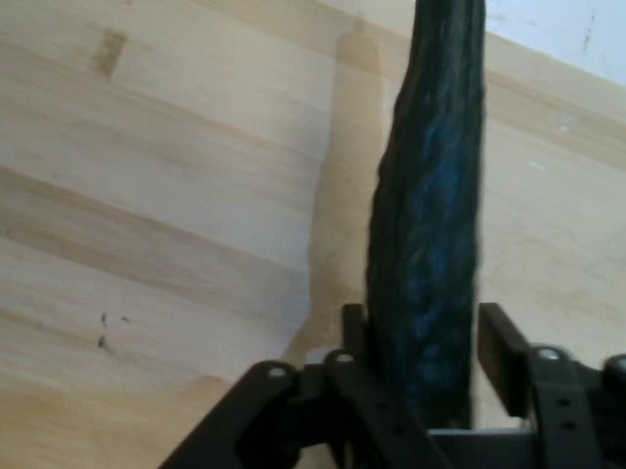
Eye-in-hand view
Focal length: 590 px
What's the as-the-crow-flies distance from the surface at 187,273 to the surface at 169,136? The segment joining the surface at 187,273 and the surface at 169,136 has a length of 5.6 cm.
Estimate depth: the surface at 187,273. Measured from the camera, the surface at 187,273 is 22.6 cm away.
Give me the depth of the surface at 426,398. In this image, the depth of the surface at 426,398 is roughly 14.8 cm.
Which sits closer to the camera, the surface at 558,58 or the surface at 169,136, in this frame? In the comparison between the surface at 558,58 and the surface at 169,136, the closer to the camera is the surface at 169,136.
How far away does the surface at 393,63 sit from the point where this was shot? Looking through the camera, the surface at 393,63 is about 27.0 cm away.
Find the depth of the surface at 37,222. The surface at 37,222 lies at roughly 21.9 cm from the camera.
